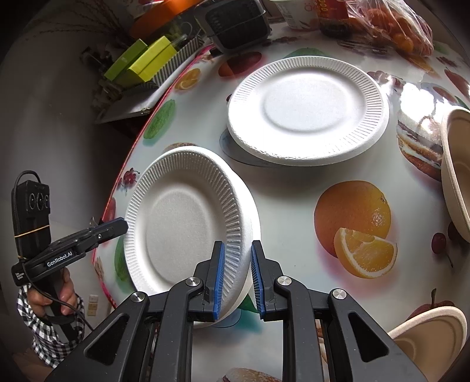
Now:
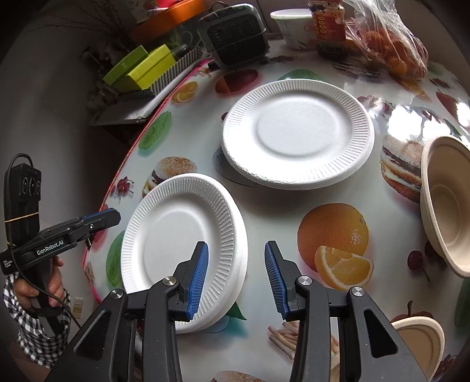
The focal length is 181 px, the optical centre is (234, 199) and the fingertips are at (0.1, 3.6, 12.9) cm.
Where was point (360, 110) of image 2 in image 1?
[371, 83]
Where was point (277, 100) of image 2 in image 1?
[283, 78]
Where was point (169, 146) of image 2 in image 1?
[174, 133]
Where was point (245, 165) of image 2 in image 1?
[253, 144]
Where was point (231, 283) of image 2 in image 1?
[242, 274]
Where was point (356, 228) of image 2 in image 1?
[377, 208]
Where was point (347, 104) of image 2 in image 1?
[357, 78]
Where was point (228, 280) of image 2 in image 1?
[238, 272]
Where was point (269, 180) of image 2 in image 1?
[280, 156]
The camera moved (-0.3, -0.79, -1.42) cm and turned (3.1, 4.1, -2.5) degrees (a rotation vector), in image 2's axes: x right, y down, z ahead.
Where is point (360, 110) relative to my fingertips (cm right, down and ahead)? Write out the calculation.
Match in image 1: (371, 83)
Lens distortion: too large to triangulate
Depth ≈ 14.9 cm
Right of the camera ≈ 14.2 cm
Down from the camera ≈ -10.1 cm
From the fingertips = (right, down, depth) − fingertips = (14.2, -10.1, 14.9) − (0.1, 3.6, 12.9) = (14.1, -13.7, 2.0) cm
Between the fingers? no
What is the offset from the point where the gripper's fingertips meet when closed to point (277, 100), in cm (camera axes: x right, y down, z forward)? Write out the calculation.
Match in image 1: (283, 78)
Lens distortion: too large to triangulate
Depth ≈ 21.0 cm
Right of the camera ≈ 5.6 cm
Down from the camera ≈ -13.2 cm
From the fingertips = (right, down, depth) − fingertips = (5.6, -13.2, 21.0) − (0.1, 3.6, 12.9) = (5.5, -16.8, 8.1) cm
Between the fingers? no
